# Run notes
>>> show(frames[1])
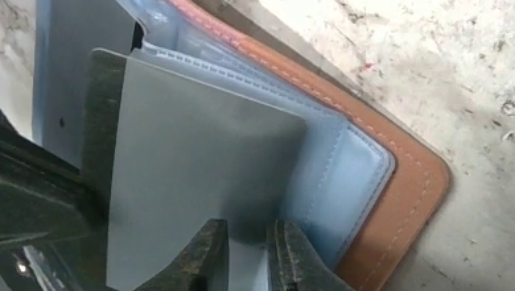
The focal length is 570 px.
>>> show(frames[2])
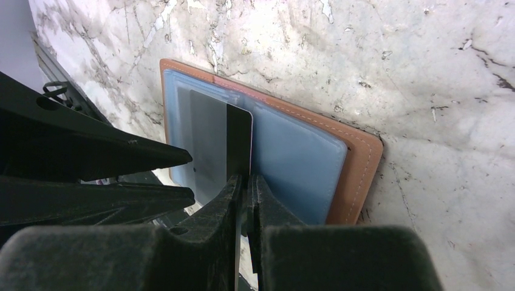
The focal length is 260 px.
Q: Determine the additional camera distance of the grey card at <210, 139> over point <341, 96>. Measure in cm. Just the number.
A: 5.8
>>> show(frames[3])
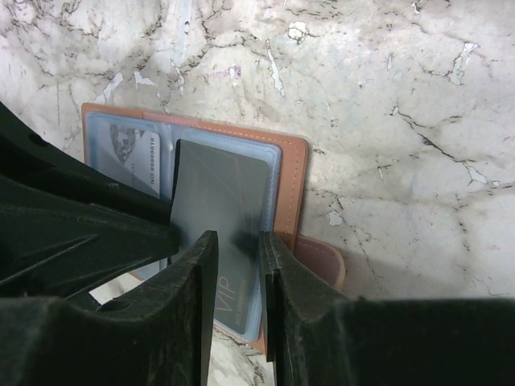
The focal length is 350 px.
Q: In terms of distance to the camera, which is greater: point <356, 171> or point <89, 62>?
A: point <89, 62>
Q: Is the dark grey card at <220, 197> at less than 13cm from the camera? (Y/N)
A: N.
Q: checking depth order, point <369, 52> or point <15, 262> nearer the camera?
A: point <369, 52>
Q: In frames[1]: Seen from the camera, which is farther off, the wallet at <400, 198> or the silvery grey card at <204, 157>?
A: silvery grey card
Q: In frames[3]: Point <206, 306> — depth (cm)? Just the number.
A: 10.8
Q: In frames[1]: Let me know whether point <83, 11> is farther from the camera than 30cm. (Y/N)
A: N.
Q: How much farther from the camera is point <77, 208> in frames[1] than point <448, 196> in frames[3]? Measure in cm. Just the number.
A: 4.4
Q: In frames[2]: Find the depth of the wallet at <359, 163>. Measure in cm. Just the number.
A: 10.4
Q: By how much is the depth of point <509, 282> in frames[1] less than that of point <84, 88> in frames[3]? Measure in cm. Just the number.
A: 11.3
